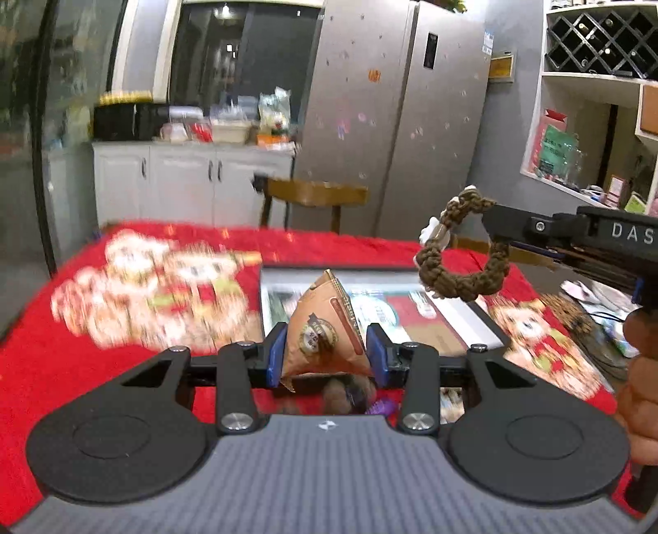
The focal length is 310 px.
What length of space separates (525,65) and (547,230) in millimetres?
1604

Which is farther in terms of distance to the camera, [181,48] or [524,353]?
[181,48]

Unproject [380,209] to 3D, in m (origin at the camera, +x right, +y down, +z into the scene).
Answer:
(0.262, -0.250, 1.551)

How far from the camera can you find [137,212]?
1705mm

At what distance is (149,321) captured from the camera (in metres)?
0.34

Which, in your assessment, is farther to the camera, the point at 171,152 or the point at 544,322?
the point at 171,152

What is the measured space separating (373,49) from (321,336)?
4.805 ft

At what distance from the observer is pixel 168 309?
0.37 meters

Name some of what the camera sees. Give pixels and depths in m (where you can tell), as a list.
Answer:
- brown triangular packet (323,333): 0.134 m
- braided brown ring (463,279)
- open black box (490,325): 0.403 m

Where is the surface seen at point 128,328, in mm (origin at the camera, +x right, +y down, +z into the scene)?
(-252, 89, 321)

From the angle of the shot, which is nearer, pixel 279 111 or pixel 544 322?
pixel 544 322

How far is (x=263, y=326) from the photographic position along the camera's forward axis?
0.37 meters

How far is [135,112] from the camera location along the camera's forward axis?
1429 mm

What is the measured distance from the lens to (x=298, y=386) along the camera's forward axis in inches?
11.04

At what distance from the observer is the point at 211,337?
1.137 feet

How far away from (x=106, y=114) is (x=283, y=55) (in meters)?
1.26

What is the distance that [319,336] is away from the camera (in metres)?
0.13

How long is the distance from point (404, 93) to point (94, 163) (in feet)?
6.27
